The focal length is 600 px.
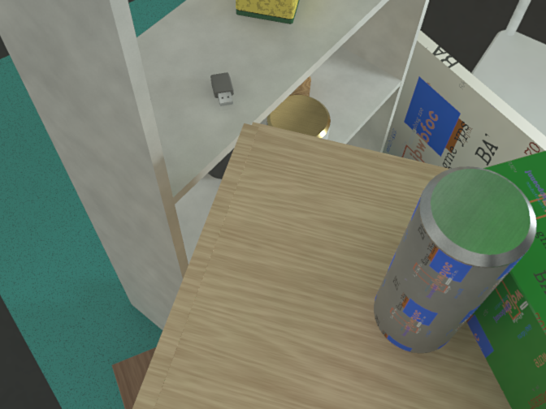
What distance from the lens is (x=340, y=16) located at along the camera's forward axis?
2.017ft

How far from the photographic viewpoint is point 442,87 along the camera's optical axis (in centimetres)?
95.3

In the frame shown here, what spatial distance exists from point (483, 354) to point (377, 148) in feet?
2.254

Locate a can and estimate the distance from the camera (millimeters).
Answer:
(452, 256), 261 millimeters

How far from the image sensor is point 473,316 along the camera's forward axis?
1.215ft

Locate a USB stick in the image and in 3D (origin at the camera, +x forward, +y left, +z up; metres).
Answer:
(223, 88), at (0.549, 0.046, 0.106)

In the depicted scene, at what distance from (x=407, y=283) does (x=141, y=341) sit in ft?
2.257

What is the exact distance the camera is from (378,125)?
0.985 metres

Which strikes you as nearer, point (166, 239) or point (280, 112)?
point (166, 239)

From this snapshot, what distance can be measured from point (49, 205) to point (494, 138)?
2.439 feet

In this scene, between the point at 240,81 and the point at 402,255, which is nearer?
the point at 402,255

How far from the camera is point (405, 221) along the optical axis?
0.419 meters

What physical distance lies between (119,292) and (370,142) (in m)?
0.487

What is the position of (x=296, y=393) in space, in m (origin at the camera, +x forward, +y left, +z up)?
(0.357, -0.014, -0.113)

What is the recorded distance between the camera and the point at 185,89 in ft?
1.834

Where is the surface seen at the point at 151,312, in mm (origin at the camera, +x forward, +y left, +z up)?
(881, 178, -159)

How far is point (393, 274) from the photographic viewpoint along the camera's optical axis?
0.325 meters

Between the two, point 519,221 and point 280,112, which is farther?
point 280,112

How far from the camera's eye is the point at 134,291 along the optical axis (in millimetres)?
852
